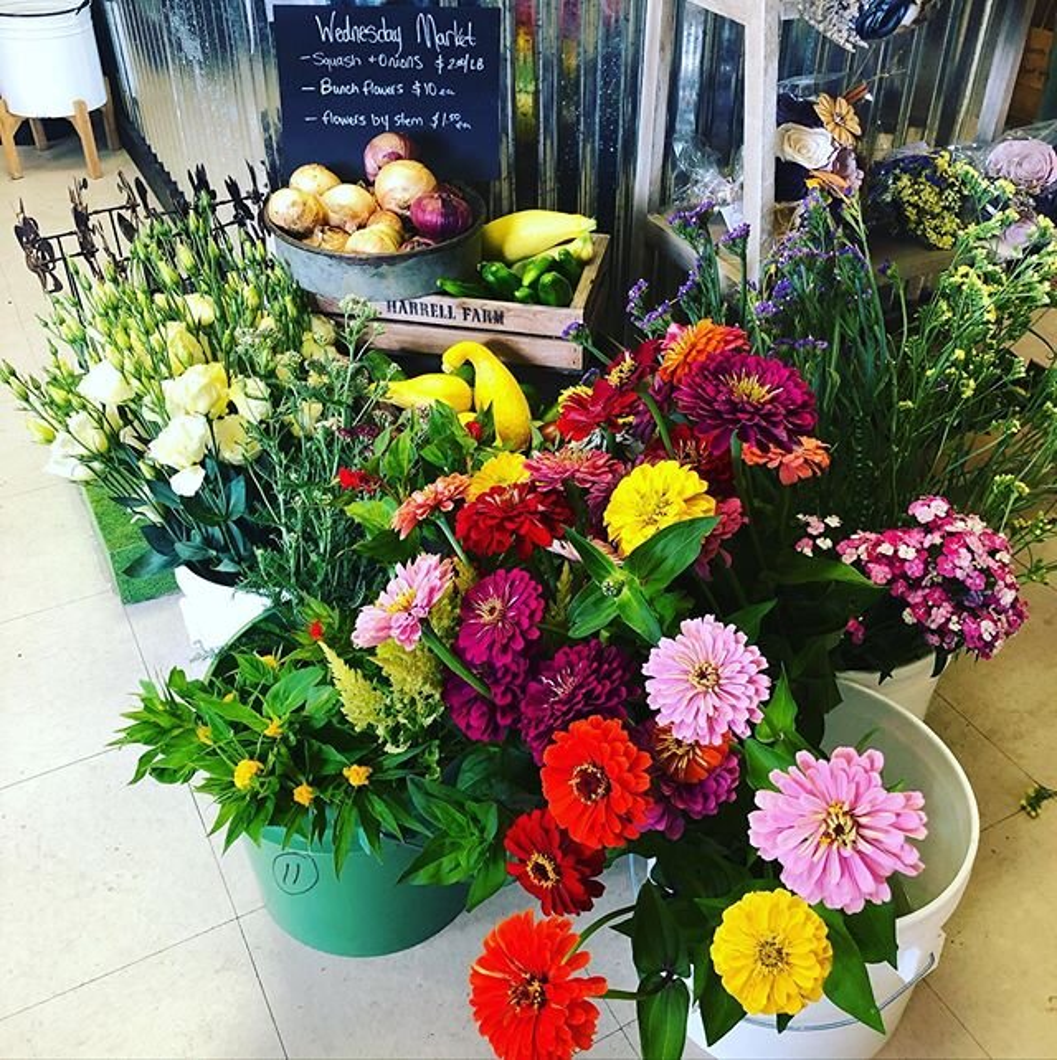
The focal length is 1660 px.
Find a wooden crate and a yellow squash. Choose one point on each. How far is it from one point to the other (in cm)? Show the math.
Wooden crate: pixel (494, 322), depth ≈ 224.2 cm
Yellow squash: pixel (494, 392), depth ≈ 216.6 cm
Gap in the image plane ≈ 10.0 cm
Depth gap = 224.2 − 216.6 = 7.6 cm
Distance = √(gap in the image plane² + depth gap²) = √(10.0² + 7.6²) = 12.6 cm
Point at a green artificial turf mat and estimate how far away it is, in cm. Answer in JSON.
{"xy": [126, 550], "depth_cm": 236.0}
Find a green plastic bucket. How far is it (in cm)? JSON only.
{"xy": [349, 897], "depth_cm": 187.1}
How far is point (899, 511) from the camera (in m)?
1.999
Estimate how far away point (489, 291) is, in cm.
228.0
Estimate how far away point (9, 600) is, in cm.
243.7
